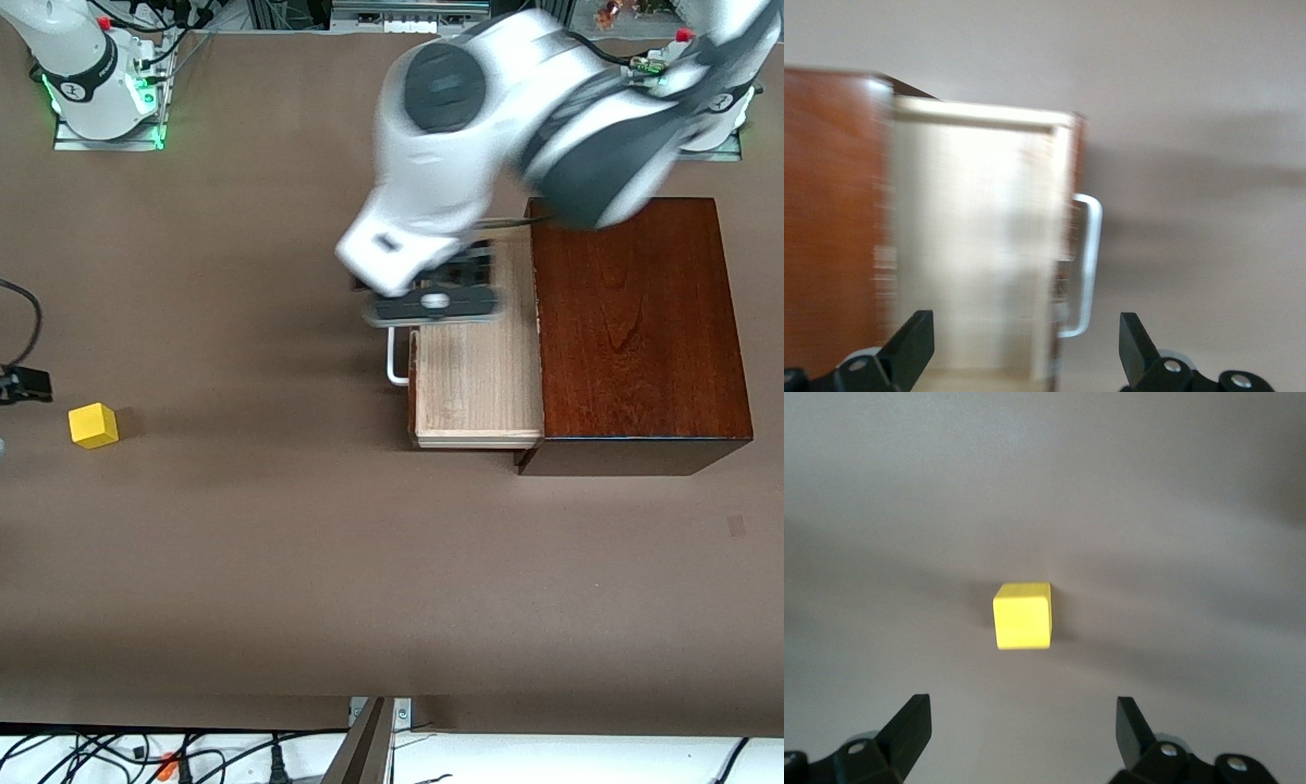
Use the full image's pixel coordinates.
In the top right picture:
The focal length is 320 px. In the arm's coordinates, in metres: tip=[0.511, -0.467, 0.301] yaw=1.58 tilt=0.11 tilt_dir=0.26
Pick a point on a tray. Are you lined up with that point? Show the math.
Tray: at (975, 245)
Where the gripper would land: (1033, 219)
Gap right in the image ≈ -0.067 m
Gap up in the image ≈ -0.028 m
Image right, in the arm's axes = (cos(yaw), sin(yaw)) = (cos(1.58), sin(1.58)) = (-0.009, 1.000)
Image up, in the arm's axes = (-sin(yaw), cos(yaw)) = (-1.000, -0.009)
Move = gap right × image right + gap up × image up = -0.067 × (-0.009, 1.000) + (-0.028) × (-1.000, -0.009) = (0.029, -0.067) m
Target = tip + move = (0.511, -0.467) + (0.029, -0.067) = (0.540, -0.534) m
Distance to move = √(0.029² + (-0.067)²) = 0.073 m
Lined up (within 0.02 m)? 0.073 ≥ 0.02, so no
